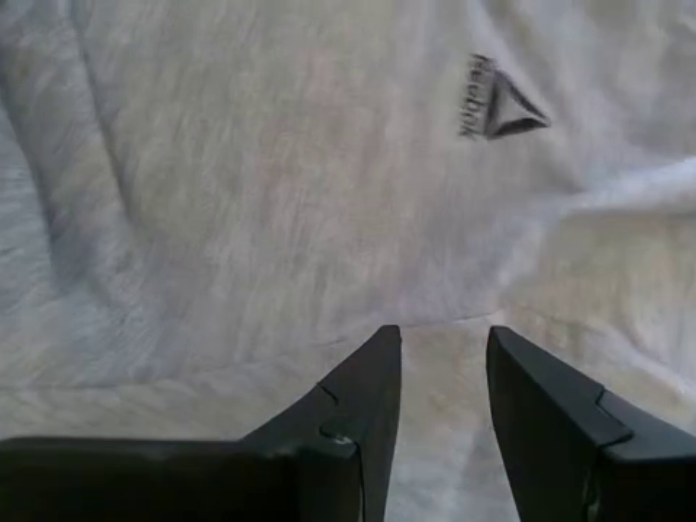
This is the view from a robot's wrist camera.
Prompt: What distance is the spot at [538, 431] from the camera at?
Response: The spot at [538, 431] appears at a camera distance of 3 in.

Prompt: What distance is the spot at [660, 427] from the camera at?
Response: The spot at [660, 427] appears at a camera distance of 2 in.

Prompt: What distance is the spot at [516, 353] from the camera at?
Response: The spot at [516, 353] appears at a camera distance of 3 in.

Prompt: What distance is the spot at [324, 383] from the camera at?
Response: The spot at [324, 383] appears at a camera distance of 3 in.

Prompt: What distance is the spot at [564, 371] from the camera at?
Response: The spot at [564, 371] appears at a camera distance of 3 in.

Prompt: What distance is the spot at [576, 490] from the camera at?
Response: The spot at [576, 490] appears at a camera distance of 2 in.

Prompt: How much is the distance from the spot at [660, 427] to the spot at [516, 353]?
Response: A string stretched from the spot at [660, 427] to the spot at [516, 353] would measure 1 in.

